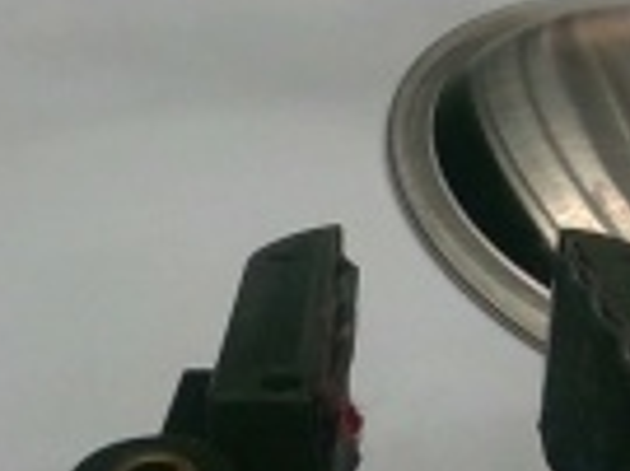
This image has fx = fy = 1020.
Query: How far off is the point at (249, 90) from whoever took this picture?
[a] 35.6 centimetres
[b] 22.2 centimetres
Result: [b] 22.2 centimetres
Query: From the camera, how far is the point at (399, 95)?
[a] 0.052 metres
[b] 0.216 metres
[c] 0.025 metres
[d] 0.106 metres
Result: [b] 0.216 metres
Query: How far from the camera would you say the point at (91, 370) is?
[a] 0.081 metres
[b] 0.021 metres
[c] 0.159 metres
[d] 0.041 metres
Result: [c] 0.159 metres
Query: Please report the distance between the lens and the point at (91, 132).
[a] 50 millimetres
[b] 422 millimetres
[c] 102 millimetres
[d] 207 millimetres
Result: [d] 207 millimetres
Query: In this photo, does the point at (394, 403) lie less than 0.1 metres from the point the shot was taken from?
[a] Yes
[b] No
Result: [b] No
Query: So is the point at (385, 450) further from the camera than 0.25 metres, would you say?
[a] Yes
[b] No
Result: [b] No
